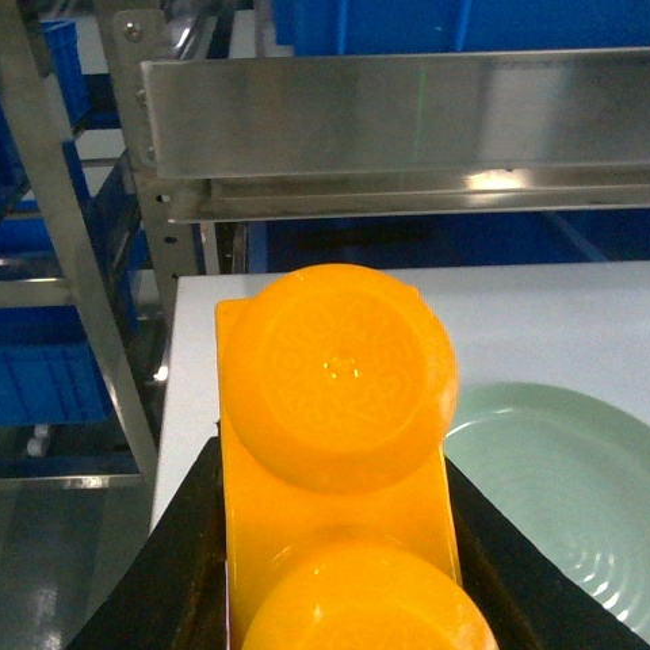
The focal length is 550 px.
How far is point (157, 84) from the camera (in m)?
0.305
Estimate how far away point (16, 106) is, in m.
0.428
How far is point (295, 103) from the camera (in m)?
0.312
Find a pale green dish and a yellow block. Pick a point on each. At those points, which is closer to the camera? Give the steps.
Pale green dish: at (587, 480), depth: about 30.9 cm
Yellow block: at (337, 364), depth: about 6.5 cm
Depths: 6.5 < 30.9
Closer: yellow block
